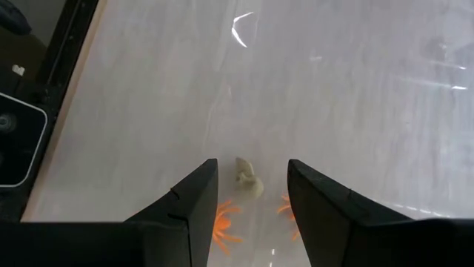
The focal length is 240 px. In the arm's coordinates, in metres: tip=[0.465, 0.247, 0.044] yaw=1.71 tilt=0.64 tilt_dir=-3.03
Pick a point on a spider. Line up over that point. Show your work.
Spider: pixel (223, 222)
Where the gripper would land: (251, 181)
Gap right in the image ≈ -0.017 m
Gap up in the image ≈ -0.023 m
Image right, in the arm's axes = (cos(yaw), sin(yaw)) = (cos(1.71), sin(1.71)) = (-0.139, 0.990)
Image up, in the arm's axes = (-sin(yaw), cos(yaw)) = (-0.990, -0.139)
Move = gap right · image right + gap up · image up = -0.017 · (-0.139, 0.990) + (-0.023) · (-0.990, -0.139) = (0.025, -0.014) m
New position = tip + move = (0.465, 0.247) + (0.025, -0.014) = (0.490, 0.233) m
Distance to move = √(0.025² + (-0.014)²) = 0.029 m
Lined up before moving (within 0.02 m)? 0.029 ≥ 0.02, so no
